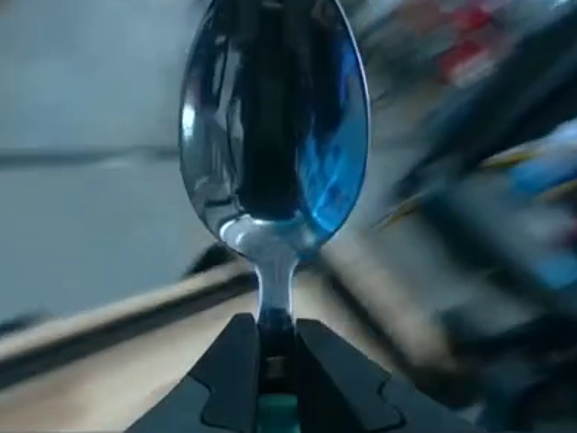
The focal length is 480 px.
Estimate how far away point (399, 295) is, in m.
0.716
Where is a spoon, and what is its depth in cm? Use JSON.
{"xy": [274, 90], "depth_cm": 10.3}
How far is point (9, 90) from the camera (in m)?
1.956
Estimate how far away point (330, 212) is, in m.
0.105
